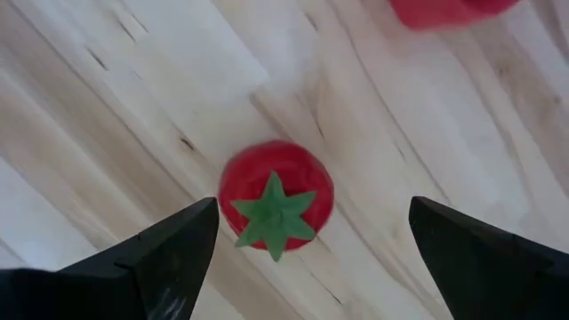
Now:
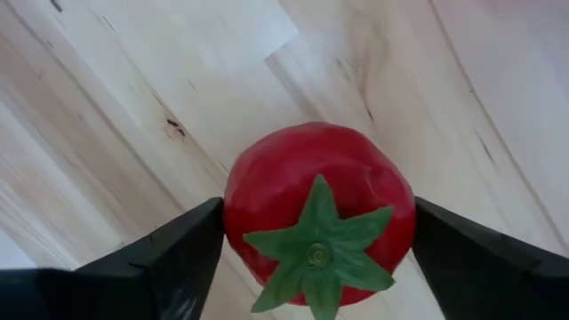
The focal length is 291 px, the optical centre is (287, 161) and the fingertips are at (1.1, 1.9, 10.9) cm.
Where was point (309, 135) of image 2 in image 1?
[270, 149]
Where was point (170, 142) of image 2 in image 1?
[182, 153]
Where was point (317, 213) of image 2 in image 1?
[273, 193]
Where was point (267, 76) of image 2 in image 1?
[247, 106]
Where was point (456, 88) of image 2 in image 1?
[379, 113]
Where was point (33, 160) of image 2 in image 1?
[87, 170]
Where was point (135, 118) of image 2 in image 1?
[157, 138]
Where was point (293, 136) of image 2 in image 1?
[260, 150]
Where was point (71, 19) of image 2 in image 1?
[114, 75]
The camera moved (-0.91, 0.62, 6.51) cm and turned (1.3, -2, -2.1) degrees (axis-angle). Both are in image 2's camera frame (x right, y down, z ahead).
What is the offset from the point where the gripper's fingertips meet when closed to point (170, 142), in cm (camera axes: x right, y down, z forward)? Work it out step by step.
Match in image 1: (182, 153)
Lens distortion: small
Without the rotation = (182, 153) rotated by (-1.3, 2, 2.1) degrees = (194, 156)
Disparity in x = 194 - 170 = 24 px
Pixels from centre = 194 - 287 = -93 px
Depth = (focal length * move right - pixels from centre * move ahead) / disparity = (291 * (-0.91) - (-93) * 6.51) / 24 = (-264.81 - (-605.43)) / 24 = 340.62 / 24 = 14.2 cm
Right of the camera = (x - centre x) * depth / focal length = (170 - 287) * 14.2 / 291 = -5.7 cm
Down from the camera = (y - centre y) * depth / focal length = (142 - 161) * 14.2 / 291 = -0.9 cm
From the fingertips = (right, down, depth) - fingertips = (-5.7, -0.9, 14.2) - (1.1, 1.9, 10.9) = (-6.8, -2.8, 3.3) cm
Between the fingers? no
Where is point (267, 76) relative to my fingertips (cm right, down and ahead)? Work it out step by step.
Match in image 1: (247, 106)
Lens distortion: small
Without the rotation = (247, 106) rotated by (-1.3, 2, 2.1) degrees = (259, 112)
Disparity in y = 112 - 76 = 36 px
Pixels from centre = 112 - 161 = -49 px
Depth = (focal length * move down - pixels from centre * move ahead) / disparity = (291 * 0.62 - (-49) * 6.51) / 36 = (180.42 - (-318.99)) / 36 = 499.41 / 36 = 13.9 cm
Right of the camera = (x - centre x) * depth / focal length = (267 - 287) * 13.9 / 291 = -1.0 cm
Down from the camera = (y - centre y) * depth / focal length = (76 - 161) * 13.9 / 291 = -4.1 cm
From the fingertips = (right, down, depth) - fingertips = (-1.0, -4.1, 13.9) - (1.1, 1.9, 10.9) = (-2.1, -6.0, 3.0) cm
Between the fingers? no
